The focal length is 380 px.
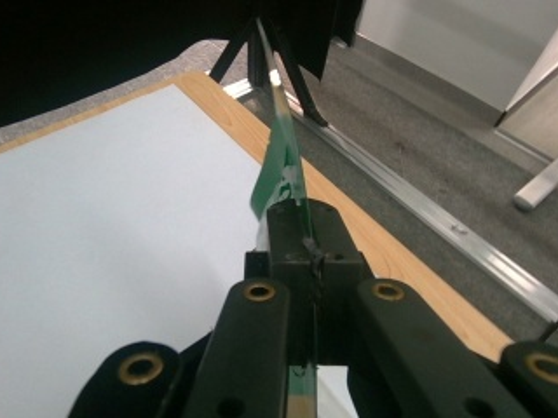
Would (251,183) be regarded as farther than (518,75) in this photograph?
No

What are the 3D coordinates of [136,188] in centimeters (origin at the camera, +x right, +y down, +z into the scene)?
(-16.2, -2.3, 42.5)

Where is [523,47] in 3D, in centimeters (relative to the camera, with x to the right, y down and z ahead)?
(81.8, -53.9, 128.5)

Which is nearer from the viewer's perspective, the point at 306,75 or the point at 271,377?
the point at 271,377

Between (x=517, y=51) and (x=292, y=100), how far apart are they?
79.7 centimetres

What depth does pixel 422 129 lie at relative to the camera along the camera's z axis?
1461 mm

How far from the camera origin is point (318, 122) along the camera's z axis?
4.806 ft

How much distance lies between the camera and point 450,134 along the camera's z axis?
1.45 metres

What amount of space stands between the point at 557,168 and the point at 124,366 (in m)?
1.58

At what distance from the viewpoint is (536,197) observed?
4.025ft

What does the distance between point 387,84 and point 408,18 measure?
261 millimetres

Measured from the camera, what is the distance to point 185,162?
0.45m

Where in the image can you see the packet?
(278, 164)

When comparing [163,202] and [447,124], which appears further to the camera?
[447,124]

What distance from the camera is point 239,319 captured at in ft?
0.21

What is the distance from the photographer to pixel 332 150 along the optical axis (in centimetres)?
139.5

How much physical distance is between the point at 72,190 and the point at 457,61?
4.932 ft

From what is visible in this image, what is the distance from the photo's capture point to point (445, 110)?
1.53 m
